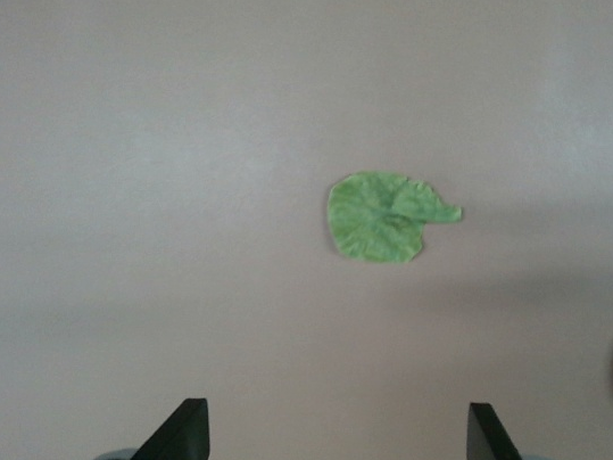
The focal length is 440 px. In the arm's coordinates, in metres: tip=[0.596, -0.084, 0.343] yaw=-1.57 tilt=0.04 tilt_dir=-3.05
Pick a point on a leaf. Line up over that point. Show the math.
Leaf: pixel (384, 216)
Spot straight below the gripper: (356, 274)
Gap right in the image: about 0.034 m
Gap up in the image: about 0.065 m
Image right, in the arm's axes = (cos(yaw), sin(yaw)) = (cos(-1.57), sin(-1.57)) = (0.001, -1.000)
Image up, in the arm's axes = (-sin(yaw), cos(yaw)) = (1.000, 0.001)
Move = gap right * image right + gap up * image up = 0.034 * (0.001, -1.000) + 0.065 * (1.000, 0.001) = (0.065, -0.034) m
New position = tip + move = (0.596, -0.084) + (0.065, -0.034) = (0.661, -0.118) m
Length of the move = sqrt(0.065^2 + (-0.034)^2) = 0.073 m
Lined up before moving (within 0.02 m)? 0.073 >= 0.02, so no
